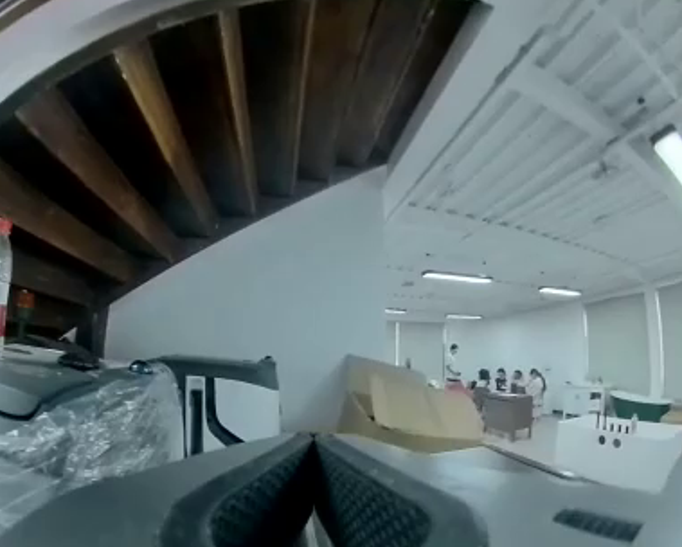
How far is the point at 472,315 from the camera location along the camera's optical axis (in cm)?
490.7

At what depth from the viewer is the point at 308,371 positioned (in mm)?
1467

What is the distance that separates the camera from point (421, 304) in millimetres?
4606

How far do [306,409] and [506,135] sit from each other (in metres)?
2.16

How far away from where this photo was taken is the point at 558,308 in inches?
175.42

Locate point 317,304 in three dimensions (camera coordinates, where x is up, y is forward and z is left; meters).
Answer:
(-0.182, 1.560, 0.134)

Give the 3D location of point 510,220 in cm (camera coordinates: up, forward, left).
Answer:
(57.9, 268.4, -177.6)

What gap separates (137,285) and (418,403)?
1.55 metres

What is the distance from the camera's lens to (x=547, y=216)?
252.8cm

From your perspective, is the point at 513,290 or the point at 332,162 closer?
the point at 332,162

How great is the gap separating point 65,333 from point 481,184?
3176 millimetres

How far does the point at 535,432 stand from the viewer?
3.56 meters

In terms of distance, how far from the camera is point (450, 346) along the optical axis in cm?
505.3

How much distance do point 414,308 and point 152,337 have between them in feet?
13.37

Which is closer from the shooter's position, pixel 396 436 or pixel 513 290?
pixel 396 436

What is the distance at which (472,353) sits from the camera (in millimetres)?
4878

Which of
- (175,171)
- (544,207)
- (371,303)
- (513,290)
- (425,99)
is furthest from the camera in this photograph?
(513,290)

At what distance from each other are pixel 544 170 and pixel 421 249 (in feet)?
5.54

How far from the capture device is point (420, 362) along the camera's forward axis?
476.0 cm

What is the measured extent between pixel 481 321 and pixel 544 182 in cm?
366.6

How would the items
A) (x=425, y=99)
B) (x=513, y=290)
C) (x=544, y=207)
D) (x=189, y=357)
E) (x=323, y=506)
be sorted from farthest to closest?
(x=513, y=290) > (x=544, y=207) > (x=425, y=99) > (x=189, y=357) > (x=323, y=506)

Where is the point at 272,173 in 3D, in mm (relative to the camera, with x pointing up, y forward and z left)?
(532, 1373, 349)

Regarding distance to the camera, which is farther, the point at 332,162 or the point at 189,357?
the point at 332,162
